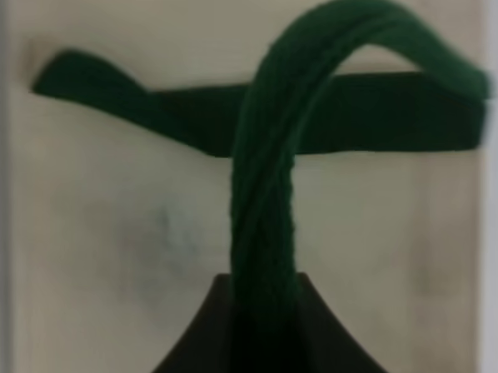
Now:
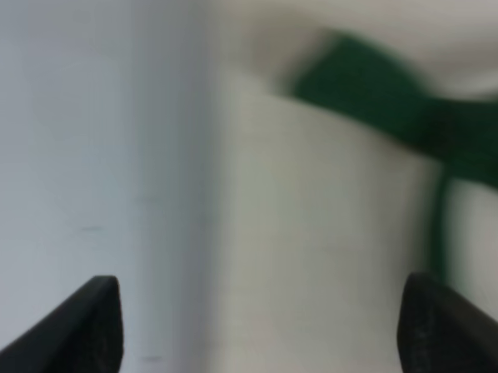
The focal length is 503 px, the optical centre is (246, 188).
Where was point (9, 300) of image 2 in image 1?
out of view
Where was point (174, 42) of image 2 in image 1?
out of view
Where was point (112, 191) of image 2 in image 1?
out of view
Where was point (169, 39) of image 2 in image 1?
out of view
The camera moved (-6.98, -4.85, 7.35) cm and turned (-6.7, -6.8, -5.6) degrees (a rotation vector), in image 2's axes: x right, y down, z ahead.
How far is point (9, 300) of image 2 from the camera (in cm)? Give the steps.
In image 1: out of view, so can't triangulate
Depth by eye ~ 26.2 cm
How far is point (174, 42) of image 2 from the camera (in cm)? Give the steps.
In image 1: out of view, so can't triangulate
Depth by eye ~ 23.4 cm
